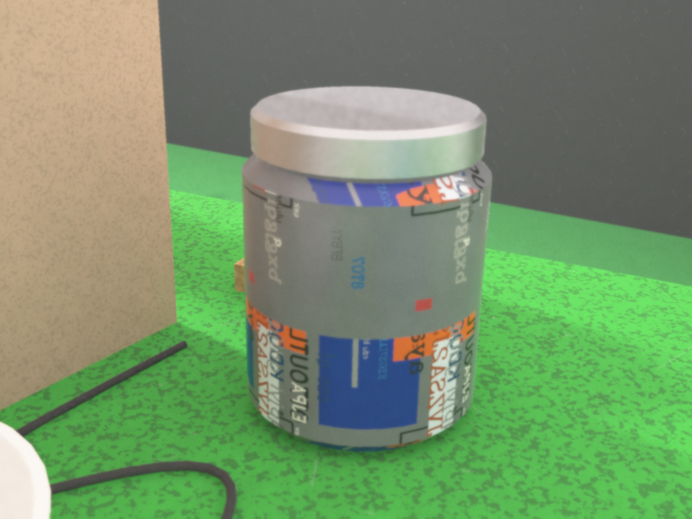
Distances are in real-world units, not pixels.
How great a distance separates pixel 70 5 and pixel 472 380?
18.2 cm

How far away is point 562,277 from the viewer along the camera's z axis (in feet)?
1.327

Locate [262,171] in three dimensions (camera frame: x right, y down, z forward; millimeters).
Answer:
(-25, -26, 248)

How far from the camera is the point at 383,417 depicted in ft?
0.837

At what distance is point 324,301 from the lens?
24.3cm

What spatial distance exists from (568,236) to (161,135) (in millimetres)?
2937

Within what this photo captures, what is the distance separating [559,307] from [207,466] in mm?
187

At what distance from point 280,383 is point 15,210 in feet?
0.341

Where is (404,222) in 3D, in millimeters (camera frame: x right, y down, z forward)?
(16, -10, 233)

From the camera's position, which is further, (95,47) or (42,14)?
(95,47)

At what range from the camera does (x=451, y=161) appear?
0.237 m

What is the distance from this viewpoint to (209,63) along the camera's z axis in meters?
4.024

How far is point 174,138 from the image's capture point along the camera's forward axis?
429.0cm

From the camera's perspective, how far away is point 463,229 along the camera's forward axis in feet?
0.803

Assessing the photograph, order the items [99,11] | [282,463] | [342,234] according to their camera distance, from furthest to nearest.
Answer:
1. [99,11]
2. [282,463]
3. [342,234]

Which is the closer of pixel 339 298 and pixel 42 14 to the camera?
pixel 339 298

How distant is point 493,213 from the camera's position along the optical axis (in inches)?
132.05
